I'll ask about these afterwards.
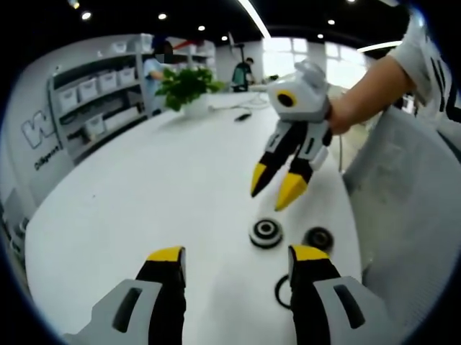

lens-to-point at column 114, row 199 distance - 28.0 centimetres
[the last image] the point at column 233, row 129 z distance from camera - 53.6 centimetres
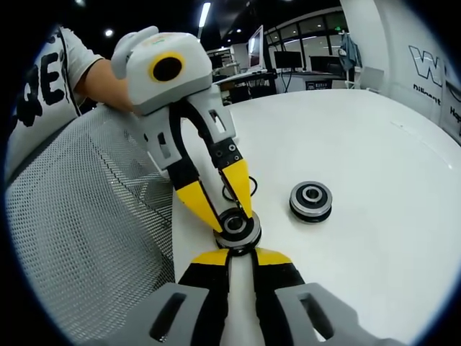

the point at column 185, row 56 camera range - 8.5 centimetres
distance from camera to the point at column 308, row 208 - 12.2 centimetres
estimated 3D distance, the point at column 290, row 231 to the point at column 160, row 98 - 16.7 centimetres
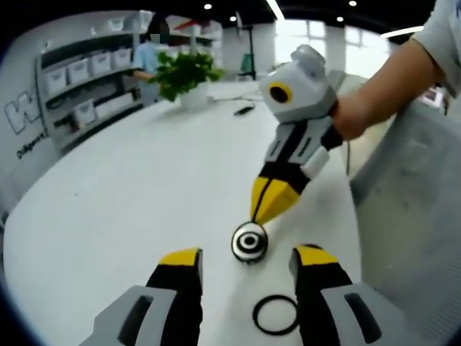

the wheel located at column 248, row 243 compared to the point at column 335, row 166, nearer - The wheel located at column 248, row 243
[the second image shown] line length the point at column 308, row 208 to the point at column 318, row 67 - 346.1 centimetres
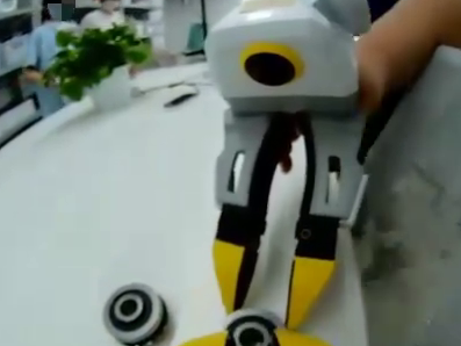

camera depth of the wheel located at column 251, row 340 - 11.0 centimetres
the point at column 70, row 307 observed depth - 14.4 centimetres
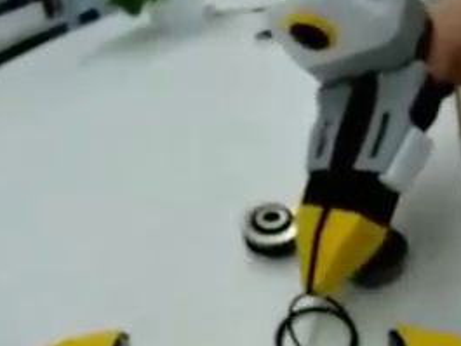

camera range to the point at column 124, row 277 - 24.5 centimetres
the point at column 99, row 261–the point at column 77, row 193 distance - 10.5 centimetres
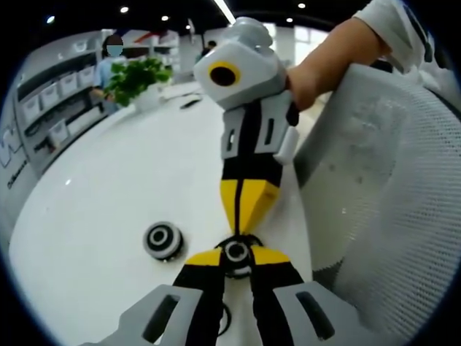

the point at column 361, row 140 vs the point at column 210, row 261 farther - The point at column 361, row 140
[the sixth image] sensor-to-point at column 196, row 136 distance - 33.9 centimetres
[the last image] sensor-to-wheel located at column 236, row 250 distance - 12.6 centimetres
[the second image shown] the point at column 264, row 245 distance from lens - 12.5 centimetres
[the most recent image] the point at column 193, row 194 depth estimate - 20.2 centimetres
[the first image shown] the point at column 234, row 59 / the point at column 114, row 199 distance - 467.5 centimetres
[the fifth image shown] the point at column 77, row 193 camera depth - 34.0 centimetres
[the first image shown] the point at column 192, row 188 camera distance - 28.9 centimetres
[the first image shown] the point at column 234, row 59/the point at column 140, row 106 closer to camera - The point at column 140, row 106
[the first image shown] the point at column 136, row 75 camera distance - 163.4 centimetres
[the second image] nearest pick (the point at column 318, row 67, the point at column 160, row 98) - The point at column 160, row 98
